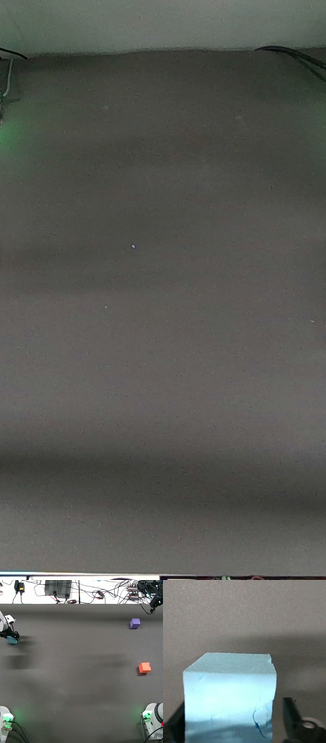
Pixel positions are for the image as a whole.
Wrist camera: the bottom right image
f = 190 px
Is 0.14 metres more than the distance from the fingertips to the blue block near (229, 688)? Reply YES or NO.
YES
